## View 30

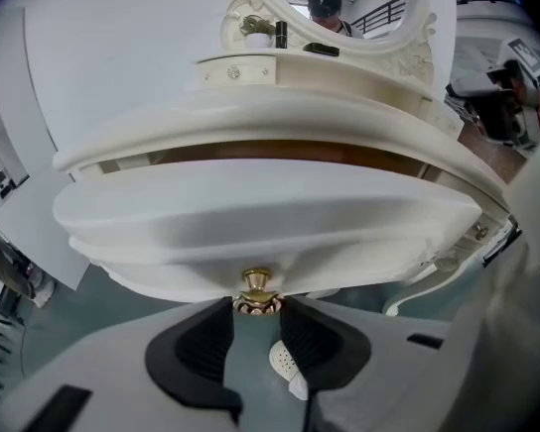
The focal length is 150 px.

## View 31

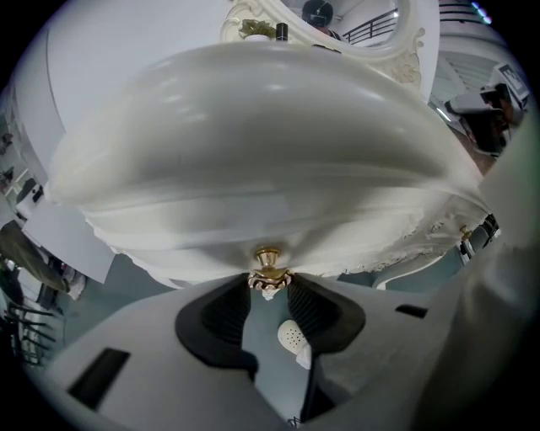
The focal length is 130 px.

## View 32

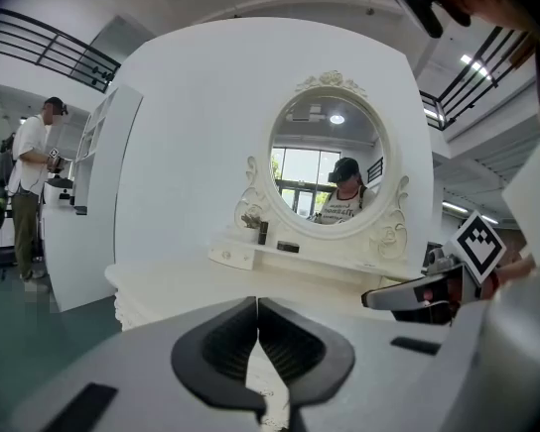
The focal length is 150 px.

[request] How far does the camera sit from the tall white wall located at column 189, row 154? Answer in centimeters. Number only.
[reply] 70.3
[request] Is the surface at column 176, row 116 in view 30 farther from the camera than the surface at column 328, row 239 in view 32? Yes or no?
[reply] No
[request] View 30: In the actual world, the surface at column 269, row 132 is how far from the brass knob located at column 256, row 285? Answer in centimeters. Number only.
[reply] 9.9
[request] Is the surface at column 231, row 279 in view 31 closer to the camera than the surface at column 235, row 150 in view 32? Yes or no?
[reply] Yes
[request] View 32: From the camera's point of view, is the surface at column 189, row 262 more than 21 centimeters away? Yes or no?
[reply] Yes
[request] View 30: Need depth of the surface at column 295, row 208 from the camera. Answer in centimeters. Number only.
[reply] 7.4
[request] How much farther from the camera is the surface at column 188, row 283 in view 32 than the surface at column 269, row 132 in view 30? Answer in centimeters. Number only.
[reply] 21.6
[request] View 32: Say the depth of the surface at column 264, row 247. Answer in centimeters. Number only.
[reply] 44.2
